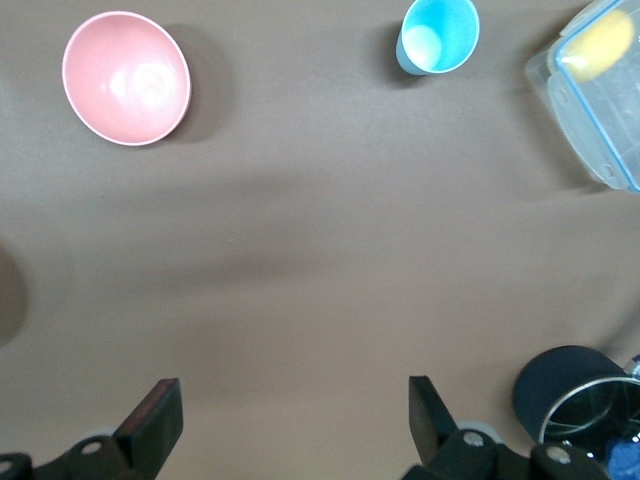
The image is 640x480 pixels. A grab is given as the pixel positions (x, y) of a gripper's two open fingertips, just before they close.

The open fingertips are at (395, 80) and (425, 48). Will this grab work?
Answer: Yes

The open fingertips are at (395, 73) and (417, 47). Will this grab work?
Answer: Yes

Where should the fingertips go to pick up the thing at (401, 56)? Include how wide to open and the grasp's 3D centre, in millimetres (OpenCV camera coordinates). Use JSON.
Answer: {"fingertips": [[402, 74], [418, 55]], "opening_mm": 26, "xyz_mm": [98, -197, 430]}

